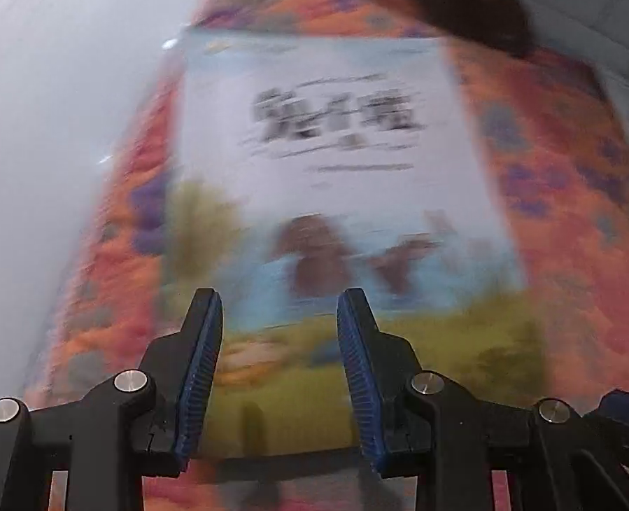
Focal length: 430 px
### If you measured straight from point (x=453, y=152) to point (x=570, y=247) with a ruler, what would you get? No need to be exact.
109 millimetres

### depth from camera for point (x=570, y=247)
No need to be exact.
243 millimetres

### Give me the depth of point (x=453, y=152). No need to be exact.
215 millimetres

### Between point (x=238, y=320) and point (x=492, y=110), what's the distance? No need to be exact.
225 millimetres

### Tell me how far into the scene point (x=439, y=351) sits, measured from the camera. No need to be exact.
174 millimetres

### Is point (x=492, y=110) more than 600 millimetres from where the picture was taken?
no

